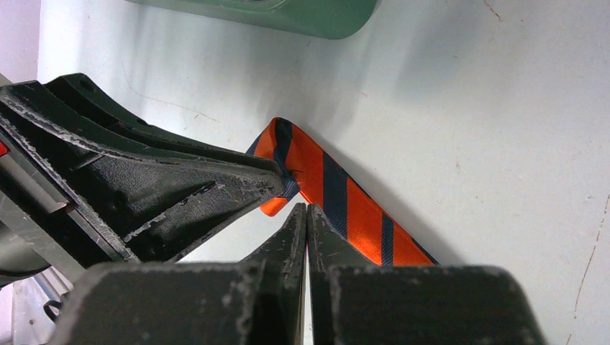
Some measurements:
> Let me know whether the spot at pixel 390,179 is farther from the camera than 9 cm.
yes
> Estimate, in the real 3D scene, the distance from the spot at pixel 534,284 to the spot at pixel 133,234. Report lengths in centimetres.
roughly 20.3 cm
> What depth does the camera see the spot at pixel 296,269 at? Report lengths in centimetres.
roughly 7.6 cm
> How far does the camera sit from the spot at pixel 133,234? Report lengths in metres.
roughly 0.146 m
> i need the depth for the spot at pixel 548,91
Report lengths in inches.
roughly 5.9 in
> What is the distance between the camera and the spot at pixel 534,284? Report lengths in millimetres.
roughly 159 mm
